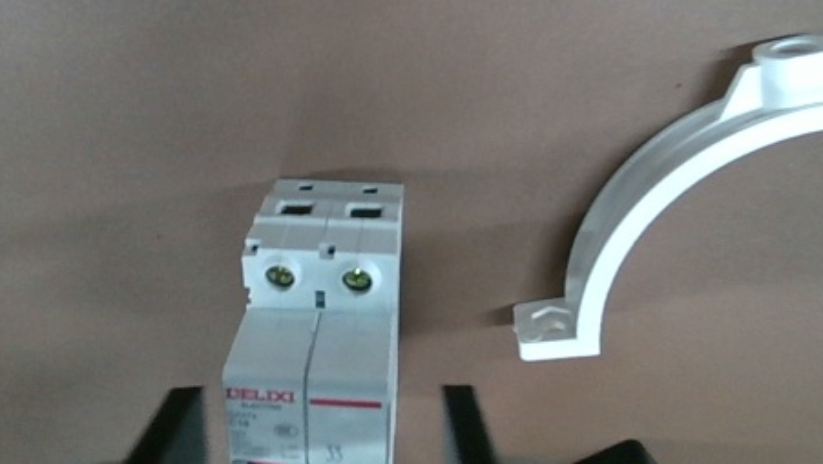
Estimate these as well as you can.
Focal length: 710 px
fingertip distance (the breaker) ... 2 cm
